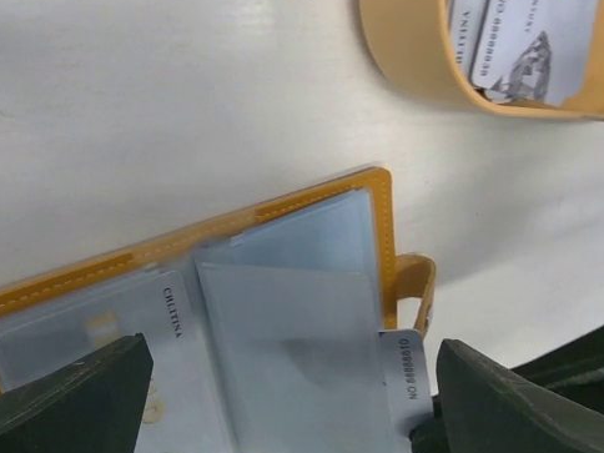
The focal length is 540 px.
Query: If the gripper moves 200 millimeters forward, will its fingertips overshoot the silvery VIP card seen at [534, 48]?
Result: yes
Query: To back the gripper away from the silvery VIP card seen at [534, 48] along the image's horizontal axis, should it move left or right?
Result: left
